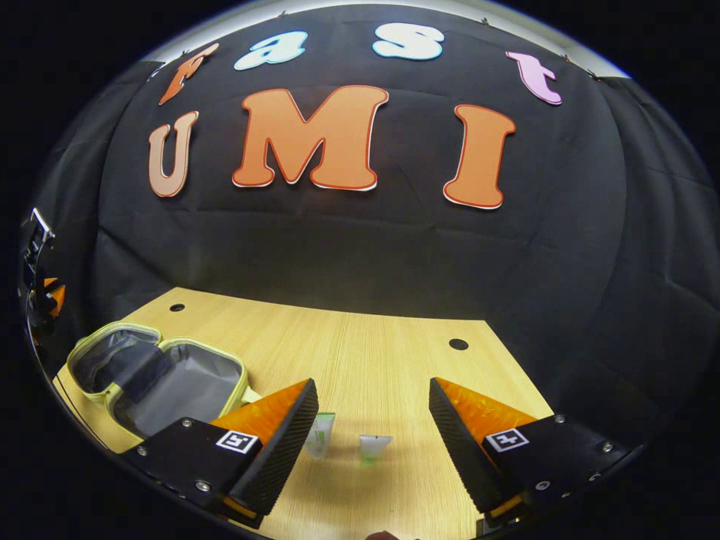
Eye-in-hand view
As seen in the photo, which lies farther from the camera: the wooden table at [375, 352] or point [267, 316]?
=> point [267, 316]
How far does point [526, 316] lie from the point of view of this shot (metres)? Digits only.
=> 0.605
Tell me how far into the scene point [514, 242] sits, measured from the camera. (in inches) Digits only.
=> 20.2
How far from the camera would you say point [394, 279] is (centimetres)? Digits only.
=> 58.9
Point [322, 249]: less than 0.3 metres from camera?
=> No.
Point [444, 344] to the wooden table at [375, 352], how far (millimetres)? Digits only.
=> 174
